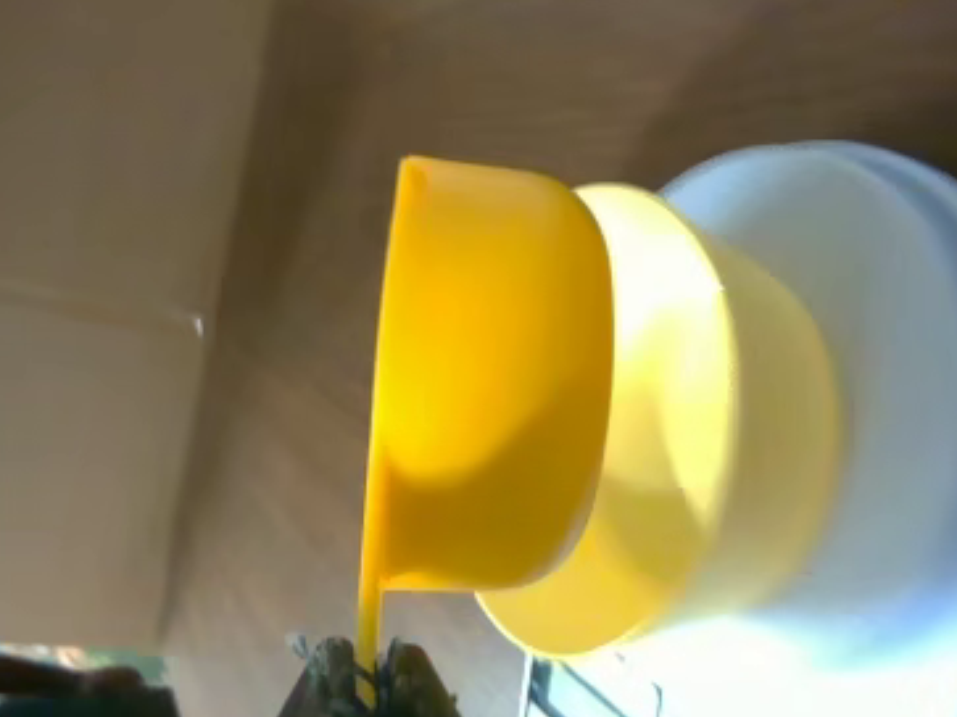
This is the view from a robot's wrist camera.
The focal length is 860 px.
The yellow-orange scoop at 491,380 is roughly 1 in across.
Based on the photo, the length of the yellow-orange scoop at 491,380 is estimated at 2 in.
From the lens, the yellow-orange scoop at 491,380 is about 4 in away.
